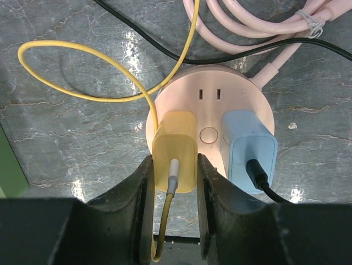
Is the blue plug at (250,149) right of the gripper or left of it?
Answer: Right.
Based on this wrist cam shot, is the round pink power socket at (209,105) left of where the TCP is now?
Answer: Nope.
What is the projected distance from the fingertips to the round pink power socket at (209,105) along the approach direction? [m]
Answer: Roughly 0.036 m.
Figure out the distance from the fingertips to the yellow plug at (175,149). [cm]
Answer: Roughly 2.3 cm.
